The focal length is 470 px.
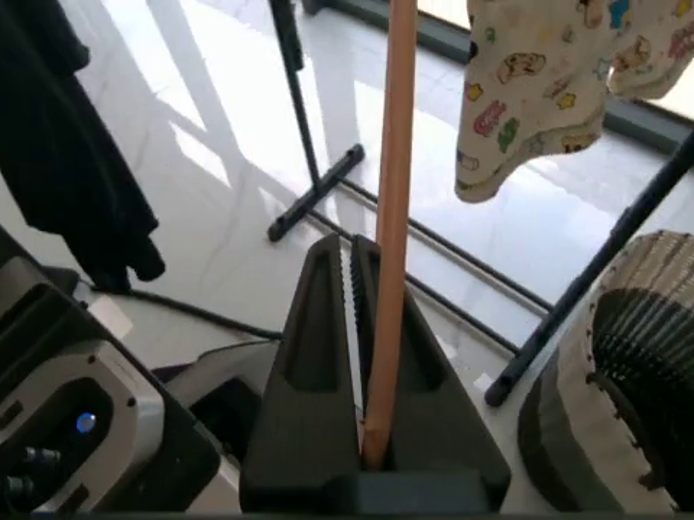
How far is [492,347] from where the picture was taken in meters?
1.200

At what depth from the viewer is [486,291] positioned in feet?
4.148

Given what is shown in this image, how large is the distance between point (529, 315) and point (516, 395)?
8.15 inches

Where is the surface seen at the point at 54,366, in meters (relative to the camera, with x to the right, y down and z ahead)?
(-0.256, 0.093, 0.385)

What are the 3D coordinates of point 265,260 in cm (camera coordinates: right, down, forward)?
(-24.4, 0.1, 136.2)

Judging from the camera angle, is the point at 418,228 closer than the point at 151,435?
No

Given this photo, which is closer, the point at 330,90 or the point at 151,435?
the point at 151,435

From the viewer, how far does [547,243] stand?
4.243 feet

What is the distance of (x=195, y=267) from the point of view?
1375mm

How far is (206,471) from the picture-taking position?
0.379 m

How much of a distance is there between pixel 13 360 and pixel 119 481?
16.1 cm

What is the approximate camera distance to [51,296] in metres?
0.419

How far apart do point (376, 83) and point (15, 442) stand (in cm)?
152.2

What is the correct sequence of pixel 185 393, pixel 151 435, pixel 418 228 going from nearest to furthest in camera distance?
pixel 151 435 → pixel 185 393 → pixel 418 228

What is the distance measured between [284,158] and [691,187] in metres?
1.205

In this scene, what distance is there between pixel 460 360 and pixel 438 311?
0.137 m

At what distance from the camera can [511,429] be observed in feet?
3.659

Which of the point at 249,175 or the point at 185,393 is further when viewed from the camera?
the point at 249,175

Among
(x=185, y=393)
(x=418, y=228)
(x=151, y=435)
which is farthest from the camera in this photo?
(x=418, y=228)

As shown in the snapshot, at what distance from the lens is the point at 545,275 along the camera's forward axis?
4.140 feet

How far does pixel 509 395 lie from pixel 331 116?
3.338 feet

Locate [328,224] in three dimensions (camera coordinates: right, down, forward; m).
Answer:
(-0.058, -0.105, 1.386)

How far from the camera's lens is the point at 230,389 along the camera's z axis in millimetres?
927
